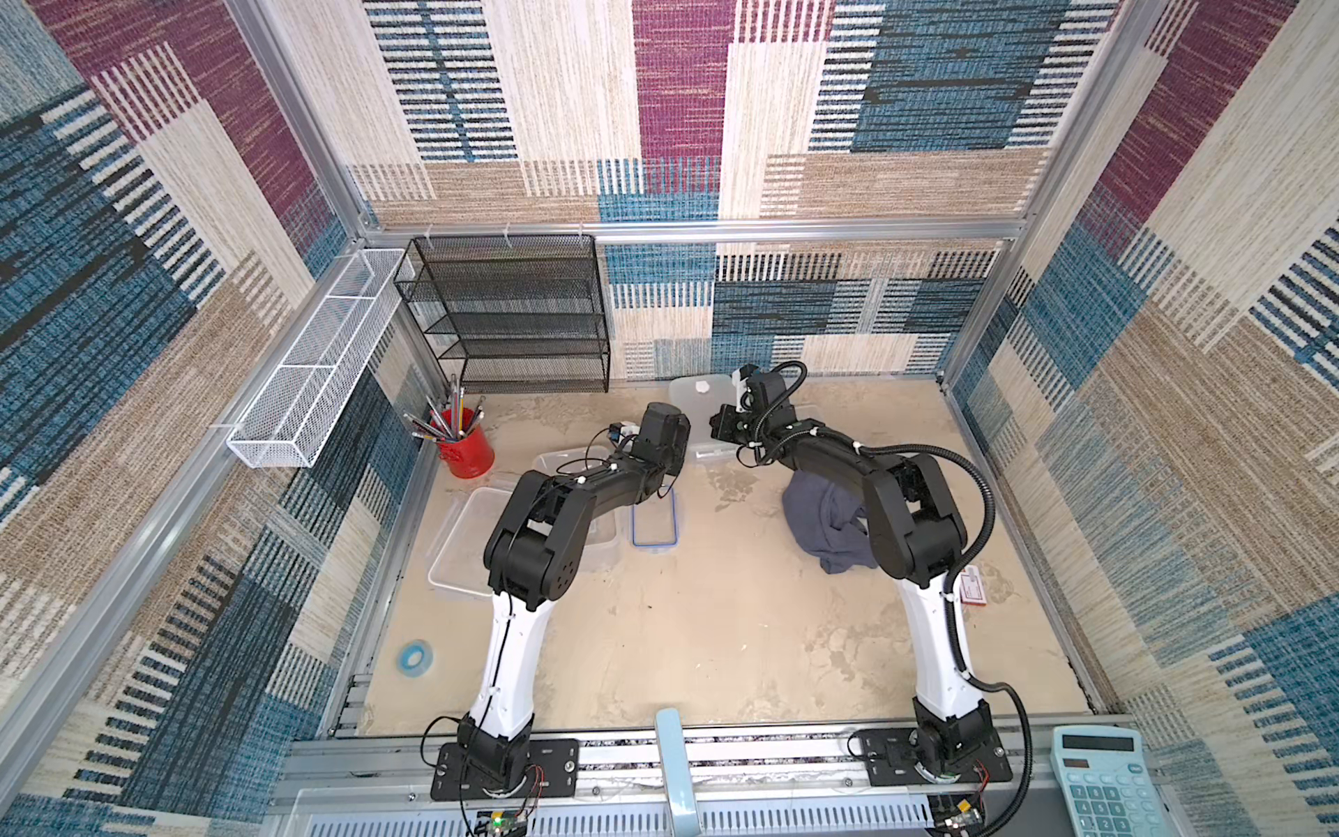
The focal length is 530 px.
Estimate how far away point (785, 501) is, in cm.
100.5
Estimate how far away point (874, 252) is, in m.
1.024
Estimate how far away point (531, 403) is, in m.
1.201
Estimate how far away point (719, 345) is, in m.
1.194
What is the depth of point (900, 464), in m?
0.640
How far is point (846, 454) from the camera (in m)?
0.694
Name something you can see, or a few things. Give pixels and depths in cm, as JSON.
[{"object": "black mesh shelf rack", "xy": [510, 309], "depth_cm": 110.8}]
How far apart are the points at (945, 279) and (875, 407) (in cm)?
29.2
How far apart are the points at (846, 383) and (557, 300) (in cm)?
67.7
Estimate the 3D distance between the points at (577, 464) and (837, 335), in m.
0.705
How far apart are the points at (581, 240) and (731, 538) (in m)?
0.607
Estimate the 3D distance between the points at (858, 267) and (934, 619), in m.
0.699
